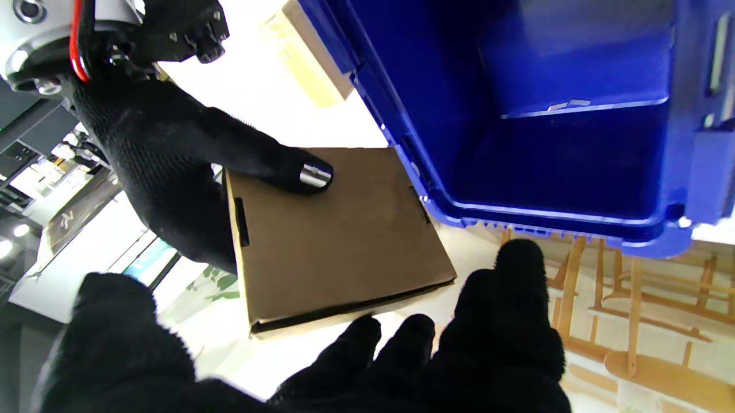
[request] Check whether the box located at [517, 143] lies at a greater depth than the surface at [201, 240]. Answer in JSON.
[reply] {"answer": true}
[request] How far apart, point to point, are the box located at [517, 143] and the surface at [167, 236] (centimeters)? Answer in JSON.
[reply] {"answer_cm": 32.5}
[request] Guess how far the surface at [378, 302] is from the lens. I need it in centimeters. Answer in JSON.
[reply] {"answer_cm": 15.3}
